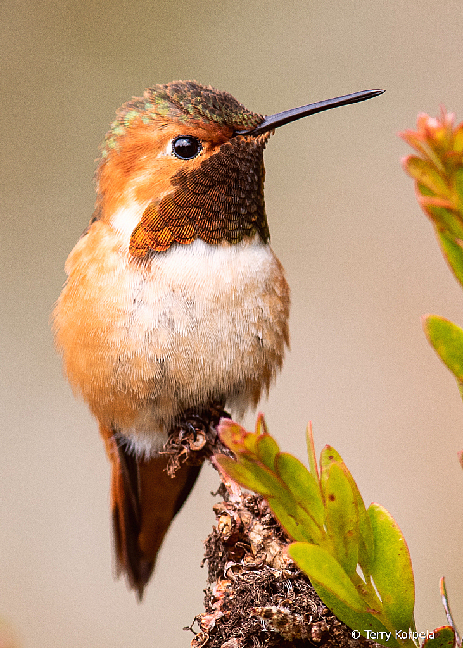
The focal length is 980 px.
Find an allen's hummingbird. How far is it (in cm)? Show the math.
Location: (174, 291)
Edge pixels: (132, 586), (206, 88)
Apparent size = sqrt((206 - 132)^2 + (586 - 88)^2) = 503 px
True size ≈ 6.2 cm
Depth = focal length * true size / apparent size = 980 * 6.2 / 503 = 12.1 cm
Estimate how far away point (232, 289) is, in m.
0.12
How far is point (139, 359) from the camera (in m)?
0.12
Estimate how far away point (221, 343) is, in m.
0.12
